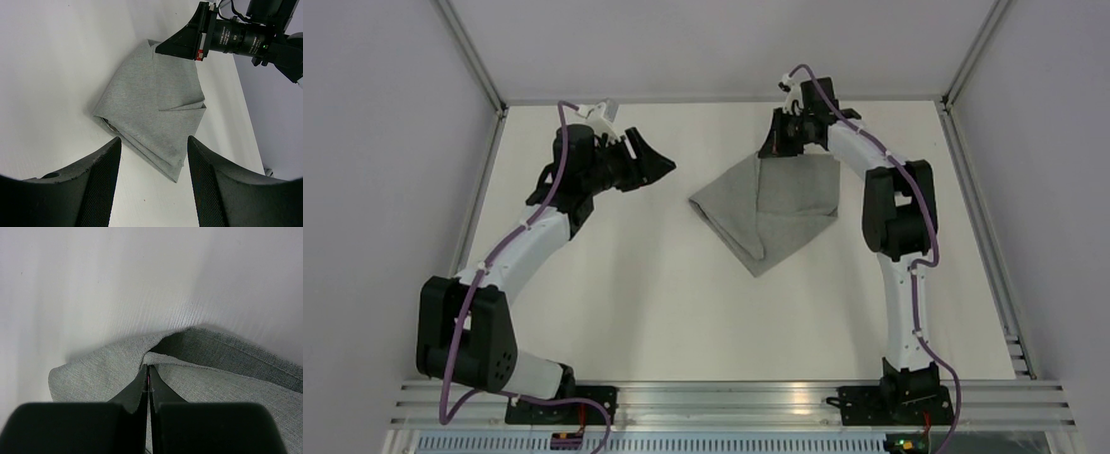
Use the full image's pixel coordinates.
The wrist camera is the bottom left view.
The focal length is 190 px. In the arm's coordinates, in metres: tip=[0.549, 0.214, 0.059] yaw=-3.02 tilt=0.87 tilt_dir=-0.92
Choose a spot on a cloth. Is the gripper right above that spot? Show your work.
Cloth: at (173, 381)
Where the gripper would land: (164, 358)
Offset right in the picture ≈ 0.007 m
Offset up in the picture ≈ -0.022 m
Picture right, in the arm's axes = (cos(yaw), sin(yaw)) = (cos(-3.02), sin(-3.02)) = (-0.993, -0.121)
Picture up, in the arm's axes = (-sin(yaw), cos(yaw)) = (0.121, -0.993)
Move = offset right * picture right + offset up * picture up = 0.007 * (-0.993, -0.121) + (-0.022) * (0.121, -0.993) = (-0.010, 0.021) m
Target = tip + move = (0.549, 0.214) + (-0.010, 0.021) = (0.539, 0.235) m
Length of the move = sqrt((-0.010)^2 + 0.021^2) = 0.023 m
Lined up (within 0.02 m)? 0.023 >= 0.02, so no
